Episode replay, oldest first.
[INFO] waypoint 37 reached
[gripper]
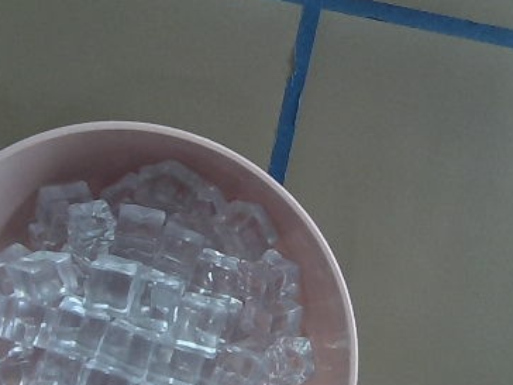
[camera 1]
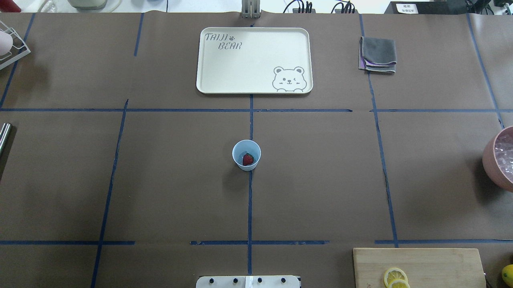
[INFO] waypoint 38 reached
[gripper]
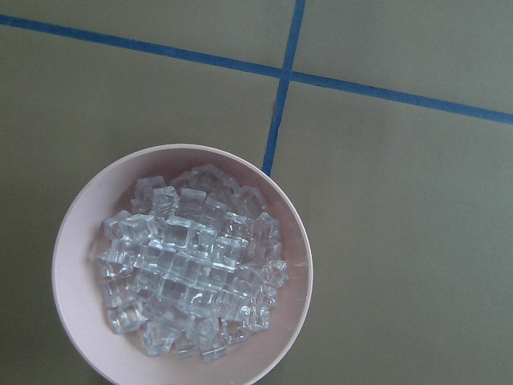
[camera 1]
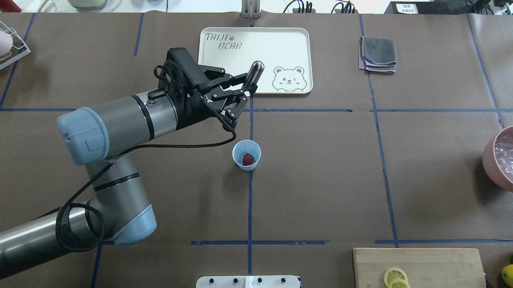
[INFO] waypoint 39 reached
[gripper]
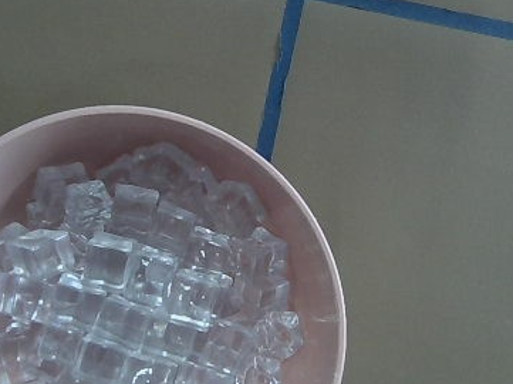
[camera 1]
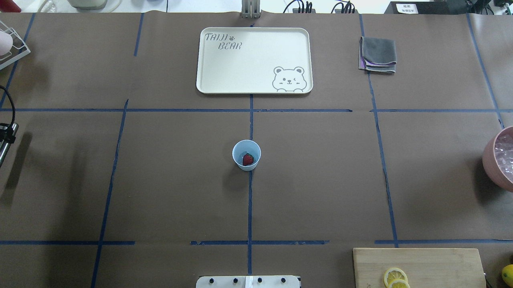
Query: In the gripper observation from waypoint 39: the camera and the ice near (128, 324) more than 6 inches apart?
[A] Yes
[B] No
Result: A
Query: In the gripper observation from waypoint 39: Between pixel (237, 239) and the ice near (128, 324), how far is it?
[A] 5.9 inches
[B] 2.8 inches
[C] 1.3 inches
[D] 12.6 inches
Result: B
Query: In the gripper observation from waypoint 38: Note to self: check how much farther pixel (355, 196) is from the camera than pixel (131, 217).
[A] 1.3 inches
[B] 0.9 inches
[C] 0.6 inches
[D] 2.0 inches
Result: D
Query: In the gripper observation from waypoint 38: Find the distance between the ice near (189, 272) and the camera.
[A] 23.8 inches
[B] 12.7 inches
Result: B
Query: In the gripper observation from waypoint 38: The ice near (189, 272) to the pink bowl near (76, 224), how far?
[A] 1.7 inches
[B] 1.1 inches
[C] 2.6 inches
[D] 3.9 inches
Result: D
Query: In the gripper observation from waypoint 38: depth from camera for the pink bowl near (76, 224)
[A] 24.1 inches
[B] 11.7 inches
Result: B
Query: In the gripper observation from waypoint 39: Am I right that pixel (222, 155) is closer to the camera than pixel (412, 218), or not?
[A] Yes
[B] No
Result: A
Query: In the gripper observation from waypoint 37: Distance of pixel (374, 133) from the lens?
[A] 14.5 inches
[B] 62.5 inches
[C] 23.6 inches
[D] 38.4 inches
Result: A
